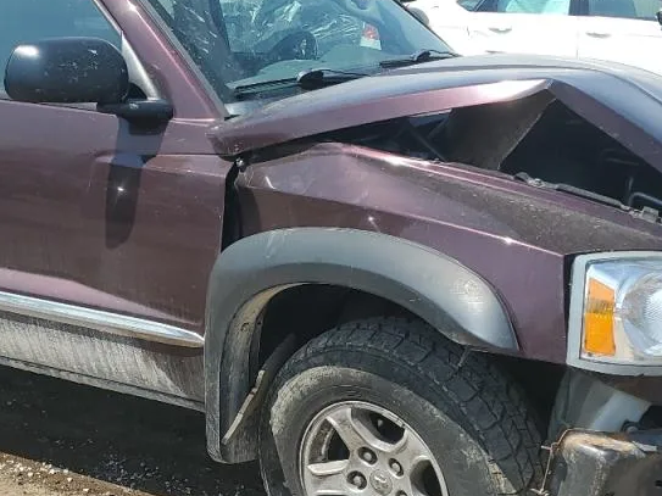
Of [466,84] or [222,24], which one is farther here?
[222,24]

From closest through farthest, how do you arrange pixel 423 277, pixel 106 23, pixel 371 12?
pixel 423 277
pixel 106 23
pixel 371 12

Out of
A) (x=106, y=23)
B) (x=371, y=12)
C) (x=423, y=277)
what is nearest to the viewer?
(x=423, y=277)

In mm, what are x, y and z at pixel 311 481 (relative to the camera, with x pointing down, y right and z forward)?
(659, -56, 3520)

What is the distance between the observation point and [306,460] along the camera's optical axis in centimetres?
352

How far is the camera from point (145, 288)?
3.69 m

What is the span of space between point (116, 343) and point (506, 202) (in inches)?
51.7

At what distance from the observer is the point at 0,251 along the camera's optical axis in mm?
3937

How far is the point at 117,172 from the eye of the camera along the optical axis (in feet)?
12.1

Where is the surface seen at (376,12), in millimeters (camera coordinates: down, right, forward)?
(-852, 159, 4583)

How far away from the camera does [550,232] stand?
3.11m

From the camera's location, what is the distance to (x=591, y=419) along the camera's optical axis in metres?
3.13

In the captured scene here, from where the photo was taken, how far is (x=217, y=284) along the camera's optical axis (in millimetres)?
3477

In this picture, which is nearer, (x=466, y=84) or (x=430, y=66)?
(x=466, y=84)

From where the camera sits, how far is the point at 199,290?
359 cm

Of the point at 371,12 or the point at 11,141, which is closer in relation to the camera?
the point at 11,141

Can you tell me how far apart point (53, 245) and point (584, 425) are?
5.56ft

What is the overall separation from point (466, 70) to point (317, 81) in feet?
1.54

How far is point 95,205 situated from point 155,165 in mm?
250

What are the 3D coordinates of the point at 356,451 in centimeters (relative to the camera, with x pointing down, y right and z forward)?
(55, 7, 342)

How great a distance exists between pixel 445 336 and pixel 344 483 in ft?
1.75

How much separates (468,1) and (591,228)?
435 inches

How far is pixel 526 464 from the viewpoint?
319 cm
